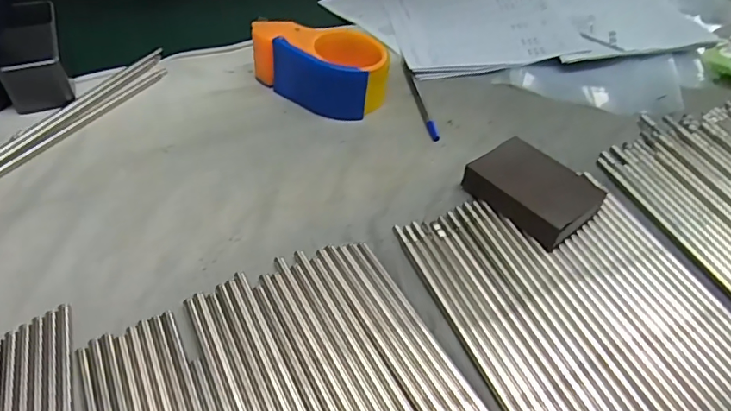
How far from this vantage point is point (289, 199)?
1.392 ft

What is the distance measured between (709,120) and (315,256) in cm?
43.2

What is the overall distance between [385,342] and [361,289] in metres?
0.04

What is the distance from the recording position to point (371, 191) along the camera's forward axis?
43.5 centimetres

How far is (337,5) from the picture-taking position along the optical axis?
0.67 metres

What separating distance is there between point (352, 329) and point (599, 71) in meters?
0.45

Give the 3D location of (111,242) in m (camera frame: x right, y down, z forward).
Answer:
(-0.198, 0.029, 0.386)

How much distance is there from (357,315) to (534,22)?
47.7 cm

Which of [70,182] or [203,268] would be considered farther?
[70,182]

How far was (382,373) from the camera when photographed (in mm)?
324

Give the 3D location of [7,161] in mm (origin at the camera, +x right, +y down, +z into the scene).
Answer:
(-317, -39, 439)

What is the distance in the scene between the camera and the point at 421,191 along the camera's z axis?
443 millimetres

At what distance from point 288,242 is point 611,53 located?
454mm

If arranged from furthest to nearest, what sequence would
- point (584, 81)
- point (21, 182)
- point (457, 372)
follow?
1. point (584, 81)
2. point (21, 182)
3. point (457, 372)

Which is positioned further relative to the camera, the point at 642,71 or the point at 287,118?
the point at 642,71

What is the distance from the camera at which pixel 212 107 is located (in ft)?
1.66

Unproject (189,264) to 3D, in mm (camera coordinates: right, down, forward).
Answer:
(-134, 45, 376)

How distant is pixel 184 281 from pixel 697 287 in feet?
1.29

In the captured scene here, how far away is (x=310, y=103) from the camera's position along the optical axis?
0.51m

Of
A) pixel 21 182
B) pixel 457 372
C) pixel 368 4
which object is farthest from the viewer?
pixel 368 4

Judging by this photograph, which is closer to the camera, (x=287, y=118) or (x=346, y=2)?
(x=287, y=118)

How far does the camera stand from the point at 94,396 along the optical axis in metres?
0.31

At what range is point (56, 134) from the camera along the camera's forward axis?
1.519 ft
